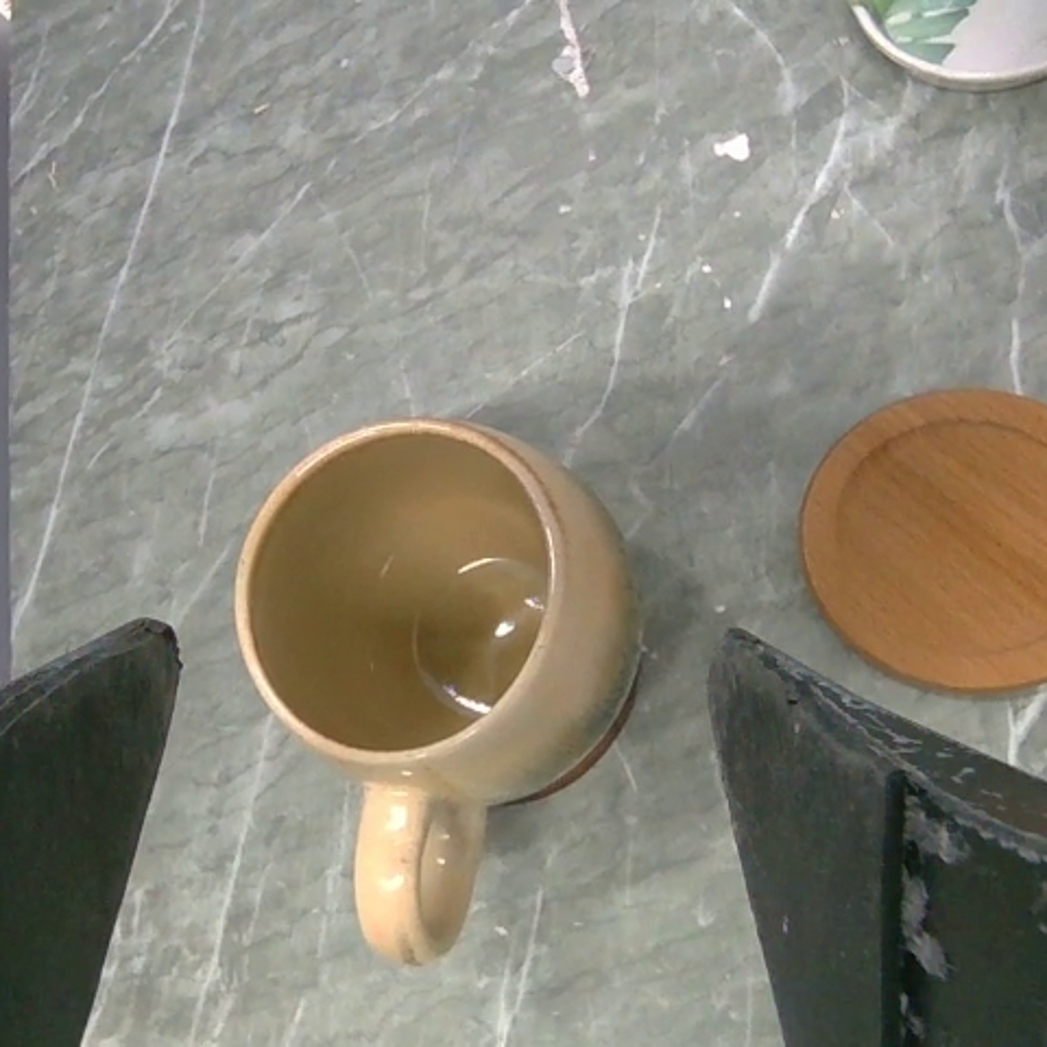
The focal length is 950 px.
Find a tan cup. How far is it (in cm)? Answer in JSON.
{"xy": [435, 616], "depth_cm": 30.0}
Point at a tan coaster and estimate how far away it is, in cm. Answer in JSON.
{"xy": [976, 544], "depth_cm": 26.6}
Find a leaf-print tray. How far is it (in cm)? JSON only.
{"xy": [976, 44], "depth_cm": 31.1}
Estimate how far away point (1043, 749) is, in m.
0.252
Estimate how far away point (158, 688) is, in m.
0.142
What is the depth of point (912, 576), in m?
0.269
